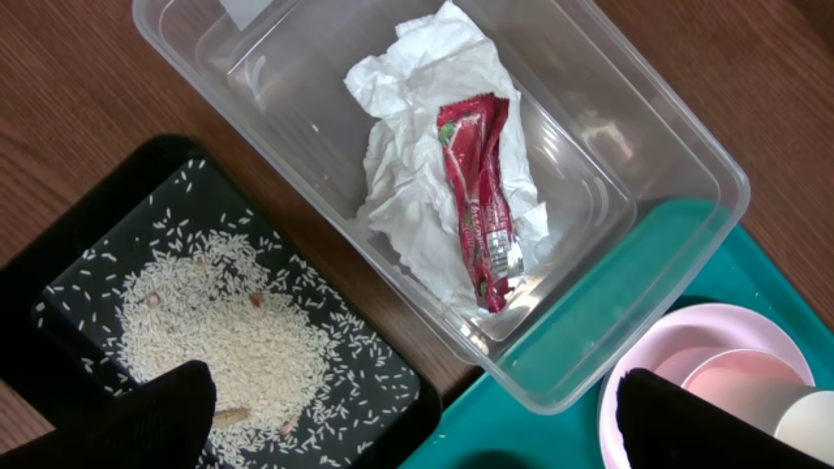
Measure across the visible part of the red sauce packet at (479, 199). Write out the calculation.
True size ≈ 13.6 cm
Edges: (472, 98), (487, 308)
Apparent size = √((487 - 472)² + (308 - 98)²) = 211 px
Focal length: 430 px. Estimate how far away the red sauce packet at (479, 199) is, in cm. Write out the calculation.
Distance = focal length · true size / apparent size = 430 · 13.6 / 211 = 27.7 cm
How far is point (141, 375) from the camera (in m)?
0.304
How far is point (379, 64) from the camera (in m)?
0.303
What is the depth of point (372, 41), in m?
0.325
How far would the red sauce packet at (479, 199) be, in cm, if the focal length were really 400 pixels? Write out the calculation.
Distance = focal length · true size / apparent size = 400 · 13.6 / 211 = 25.8 cm
